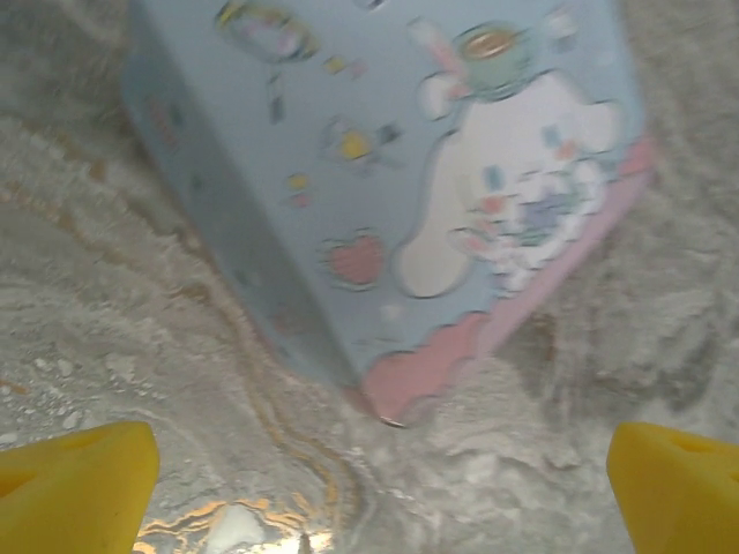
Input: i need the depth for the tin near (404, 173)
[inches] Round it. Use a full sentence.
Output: The camera is separated from the tin near (404, 173) by 5 inches.
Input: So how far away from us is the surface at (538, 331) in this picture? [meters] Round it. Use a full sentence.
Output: From where the picture was taken, the surface at (538, 331) is about 0.27 meters away.
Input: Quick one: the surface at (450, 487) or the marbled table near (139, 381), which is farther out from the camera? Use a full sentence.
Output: Between the marbled table near (139, 381) and the surface at (450, 487), the one lying at greater depth is the surface at (450, 487).
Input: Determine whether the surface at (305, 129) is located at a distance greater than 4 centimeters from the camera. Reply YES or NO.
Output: YES
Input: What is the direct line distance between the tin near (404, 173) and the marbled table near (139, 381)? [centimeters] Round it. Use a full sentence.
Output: Between the tin near (404, 173) and the marbled table near (139, 381), the distance is 11 centimeters.
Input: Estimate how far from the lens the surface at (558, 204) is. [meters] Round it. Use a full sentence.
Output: The estimated depth of the surface at (558, 204) from the camera is 0.16 meters.
